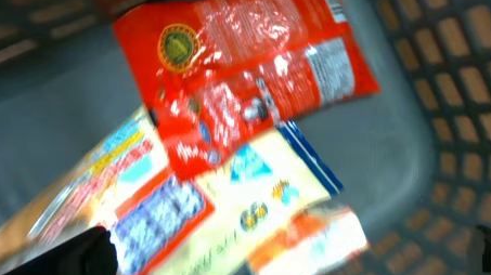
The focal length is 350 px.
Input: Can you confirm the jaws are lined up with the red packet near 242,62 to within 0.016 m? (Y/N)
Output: N
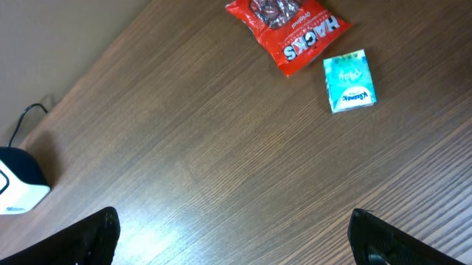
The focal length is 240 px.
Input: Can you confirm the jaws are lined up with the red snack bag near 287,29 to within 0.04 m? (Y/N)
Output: N
